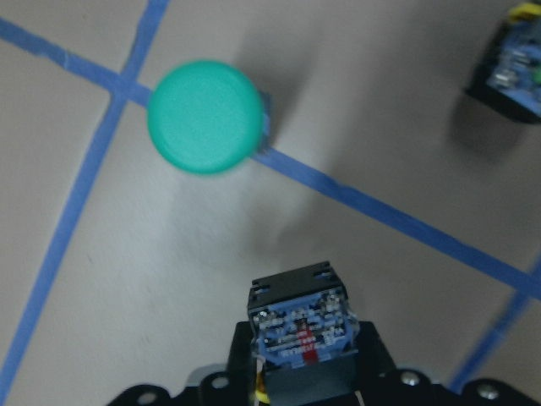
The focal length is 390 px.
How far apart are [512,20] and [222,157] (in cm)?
14.7

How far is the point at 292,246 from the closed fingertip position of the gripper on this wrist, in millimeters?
64

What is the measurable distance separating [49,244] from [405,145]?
202 mm

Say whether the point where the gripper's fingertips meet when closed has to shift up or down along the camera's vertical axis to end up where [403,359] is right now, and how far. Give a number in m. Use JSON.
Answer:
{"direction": "down", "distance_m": 0.032}

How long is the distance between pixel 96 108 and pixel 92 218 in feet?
0.196

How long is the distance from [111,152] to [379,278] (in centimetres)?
16.0

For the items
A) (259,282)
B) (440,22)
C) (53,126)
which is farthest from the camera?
(53,126)

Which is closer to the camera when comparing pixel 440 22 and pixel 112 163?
pixel 440 22

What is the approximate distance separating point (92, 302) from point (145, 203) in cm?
6.9

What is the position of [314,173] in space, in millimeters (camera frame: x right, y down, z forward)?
(22, -16, 206)

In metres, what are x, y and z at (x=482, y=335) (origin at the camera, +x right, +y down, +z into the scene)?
(0.117, 0.073, 0.219)

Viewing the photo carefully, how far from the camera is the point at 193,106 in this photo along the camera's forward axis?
0.414 ft

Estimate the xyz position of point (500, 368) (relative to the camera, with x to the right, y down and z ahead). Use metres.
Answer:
(0.130, 0.093, 0.223)

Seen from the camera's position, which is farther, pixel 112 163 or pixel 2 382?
pixel 2 382

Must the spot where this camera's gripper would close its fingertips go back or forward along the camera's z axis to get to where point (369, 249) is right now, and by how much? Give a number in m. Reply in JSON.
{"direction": "forward", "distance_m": 0.052}

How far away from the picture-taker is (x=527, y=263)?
210mm

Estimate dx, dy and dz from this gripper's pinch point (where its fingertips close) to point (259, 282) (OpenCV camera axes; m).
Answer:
(-0.018, -0.025, 0.001)

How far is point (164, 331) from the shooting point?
229 millimetres

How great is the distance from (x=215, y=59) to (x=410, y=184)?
11.9 cm

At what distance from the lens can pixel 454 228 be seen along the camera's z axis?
0.208m

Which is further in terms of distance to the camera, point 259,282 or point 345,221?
point 345,221

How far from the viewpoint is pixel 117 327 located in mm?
230

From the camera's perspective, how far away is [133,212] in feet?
0.705

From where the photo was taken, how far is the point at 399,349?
224 millimetres

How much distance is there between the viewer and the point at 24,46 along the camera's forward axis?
20.0 cm

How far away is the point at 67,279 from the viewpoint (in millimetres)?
225

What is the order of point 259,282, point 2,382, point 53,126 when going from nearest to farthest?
point 259,282 → point 53,126 → point 2,382
